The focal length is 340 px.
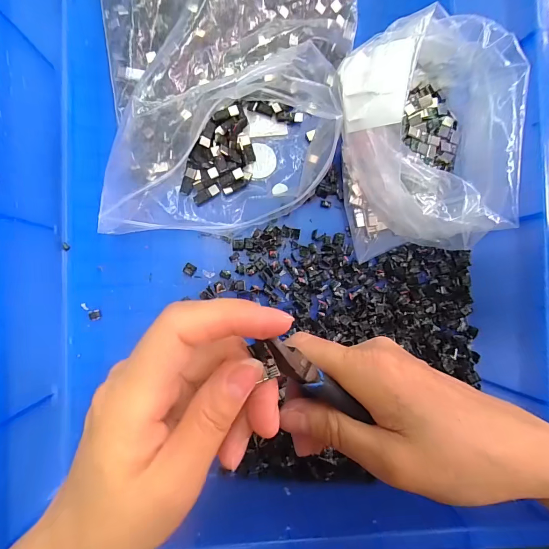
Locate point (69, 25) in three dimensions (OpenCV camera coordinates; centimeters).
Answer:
(-15.9, -19.3, 25.9)

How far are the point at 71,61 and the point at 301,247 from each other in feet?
0.760

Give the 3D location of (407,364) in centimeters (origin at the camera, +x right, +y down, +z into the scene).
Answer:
(6.2, 4.2, 16.2)

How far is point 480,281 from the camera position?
0.922 ft

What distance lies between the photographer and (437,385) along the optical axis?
16.3 cm

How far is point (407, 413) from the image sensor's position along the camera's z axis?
0.146 meters

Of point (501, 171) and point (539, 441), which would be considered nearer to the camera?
point (539, 441)

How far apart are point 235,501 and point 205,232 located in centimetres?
19.9

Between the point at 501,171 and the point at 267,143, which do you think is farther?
the point at 267,143

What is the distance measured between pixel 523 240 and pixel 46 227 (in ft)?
1.113

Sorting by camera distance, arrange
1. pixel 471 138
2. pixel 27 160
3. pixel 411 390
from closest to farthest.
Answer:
1. pixel 411 390
2. pixel 27 160
3. pixel 471 138

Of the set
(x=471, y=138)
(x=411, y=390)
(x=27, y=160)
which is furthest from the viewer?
(x=471, y=138)

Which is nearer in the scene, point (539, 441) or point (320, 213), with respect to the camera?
point (539, 441)

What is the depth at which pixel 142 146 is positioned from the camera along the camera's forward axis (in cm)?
24.6

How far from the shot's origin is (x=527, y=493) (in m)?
0.153

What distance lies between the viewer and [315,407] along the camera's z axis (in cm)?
16.5

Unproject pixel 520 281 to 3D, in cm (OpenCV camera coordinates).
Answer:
(17.5, 0.5, 24.6)

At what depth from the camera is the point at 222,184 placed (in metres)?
0.266

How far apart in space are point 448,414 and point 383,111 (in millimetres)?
171

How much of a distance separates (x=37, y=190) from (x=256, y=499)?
0.269 meters

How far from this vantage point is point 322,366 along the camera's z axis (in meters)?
0.162

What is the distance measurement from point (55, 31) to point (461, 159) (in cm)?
32.4

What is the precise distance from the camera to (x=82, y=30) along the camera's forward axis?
26.3 centimetres
